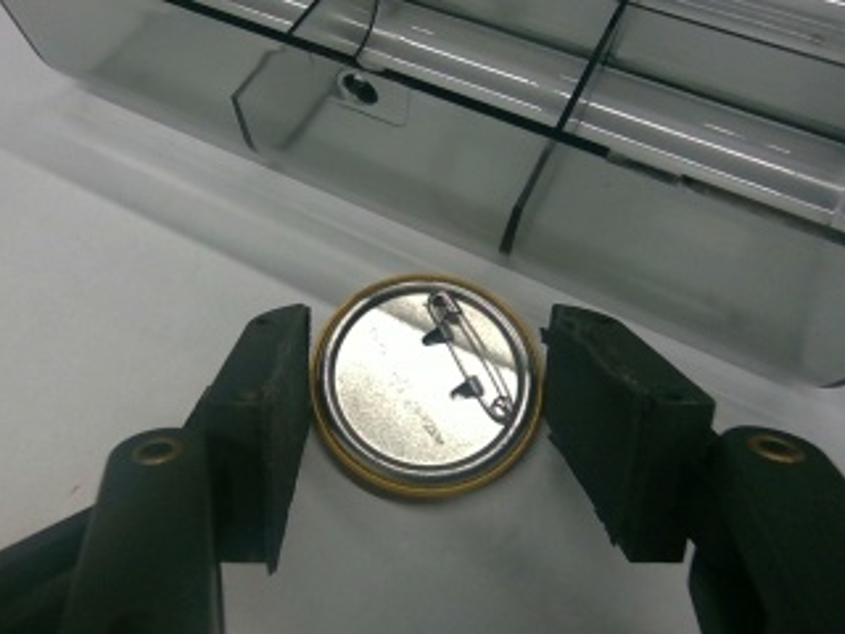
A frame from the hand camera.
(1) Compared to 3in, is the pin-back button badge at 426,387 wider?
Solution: No
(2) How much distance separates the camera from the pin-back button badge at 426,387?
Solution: 9.6cm
